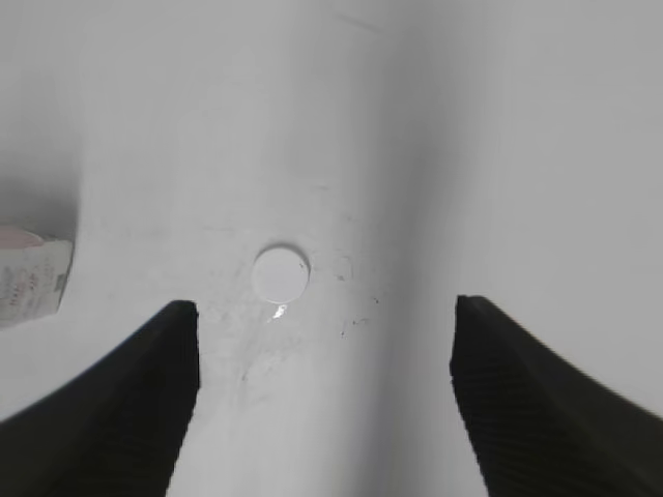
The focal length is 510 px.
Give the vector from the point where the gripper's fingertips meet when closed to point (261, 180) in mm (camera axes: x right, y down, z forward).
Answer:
(-49, -60, 231)

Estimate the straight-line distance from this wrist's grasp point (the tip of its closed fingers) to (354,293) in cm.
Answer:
24.0

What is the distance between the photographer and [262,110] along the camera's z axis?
0.349 meters

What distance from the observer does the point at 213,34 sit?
1.129ft

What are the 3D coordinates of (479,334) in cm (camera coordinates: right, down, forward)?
(3.0, 2.2, 10.5)

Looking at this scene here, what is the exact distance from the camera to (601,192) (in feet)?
1.177

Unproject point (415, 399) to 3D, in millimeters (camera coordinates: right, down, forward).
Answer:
(59, 121, 366)

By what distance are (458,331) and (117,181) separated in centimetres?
29.7

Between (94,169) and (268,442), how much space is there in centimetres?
22.6

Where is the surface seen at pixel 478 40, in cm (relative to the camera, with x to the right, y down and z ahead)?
(9.8, -12.9, 34.9)

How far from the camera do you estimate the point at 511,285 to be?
14.24 inches

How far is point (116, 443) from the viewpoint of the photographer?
7.6cm

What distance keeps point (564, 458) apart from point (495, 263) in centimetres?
30.0

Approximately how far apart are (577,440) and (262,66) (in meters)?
0.321

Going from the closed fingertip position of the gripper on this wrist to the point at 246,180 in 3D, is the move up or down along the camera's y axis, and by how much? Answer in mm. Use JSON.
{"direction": "up", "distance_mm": 59}

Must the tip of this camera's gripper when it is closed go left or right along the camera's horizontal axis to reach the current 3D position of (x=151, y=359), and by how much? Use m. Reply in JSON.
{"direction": "left", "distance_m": 0.031}

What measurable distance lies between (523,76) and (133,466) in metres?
0.345

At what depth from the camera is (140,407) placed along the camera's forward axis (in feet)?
0.283

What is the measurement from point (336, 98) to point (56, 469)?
314mm

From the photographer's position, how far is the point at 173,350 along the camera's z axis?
100 mm

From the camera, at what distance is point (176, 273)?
13.99 inches

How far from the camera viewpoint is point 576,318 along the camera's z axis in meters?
0.364
